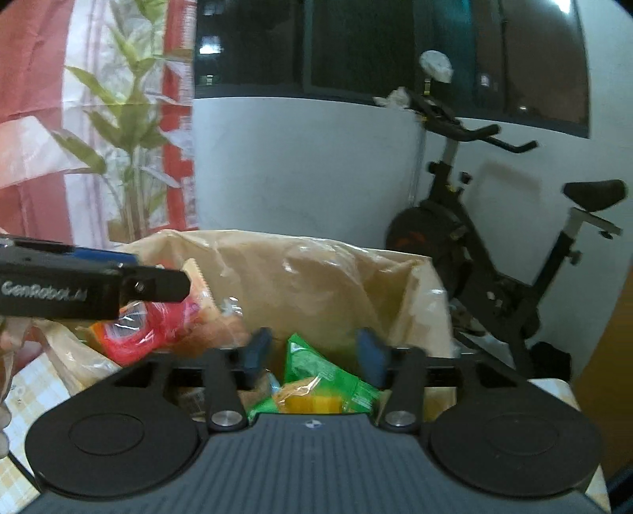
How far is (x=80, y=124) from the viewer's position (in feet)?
1.32

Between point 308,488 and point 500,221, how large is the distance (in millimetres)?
1381

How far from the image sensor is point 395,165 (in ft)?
4.64

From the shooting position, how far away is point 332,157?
4.095ft

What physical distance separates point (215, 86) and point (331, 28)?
2.283 feet

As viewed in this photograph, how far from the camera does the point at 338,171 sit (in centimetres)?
128.3

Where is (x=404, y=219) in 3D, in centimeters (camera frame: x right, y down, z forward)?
(42.4, -19.3, 132.0)

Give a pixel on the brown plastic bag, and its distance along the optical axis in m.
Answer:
(317, 277), 0.282 m

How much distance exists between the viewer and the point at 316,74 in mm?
1195

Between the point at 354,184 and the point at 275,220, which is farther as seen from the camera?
the point at 354,184

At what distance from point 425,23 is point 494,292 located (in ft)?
5.19

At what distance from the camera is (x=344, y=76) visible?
126.3 centimetres

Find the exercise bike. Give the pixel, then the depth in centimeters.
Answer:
[472, 239], 102.1 centimeters

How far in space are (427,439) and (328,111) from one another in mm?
1315

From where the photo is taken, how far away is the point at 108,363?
123 mm

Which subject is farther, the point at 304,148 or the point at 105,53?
the point at 304,148

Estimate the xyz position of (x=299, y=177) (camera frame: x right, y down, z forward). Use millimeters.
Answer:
(-57, -349, 1210)

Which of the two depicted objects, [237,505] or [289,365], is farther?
[289,365]

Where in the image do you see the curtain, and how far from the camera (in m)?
(99, 118), 0.441 m

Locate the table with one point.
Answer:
[27, 390]

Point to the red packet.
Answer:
(135, 332)

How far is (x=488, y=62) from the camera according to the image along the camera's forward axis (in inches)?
42.04

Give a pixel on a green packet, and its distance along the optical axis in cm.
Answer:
[320, 369], 24.2 cm
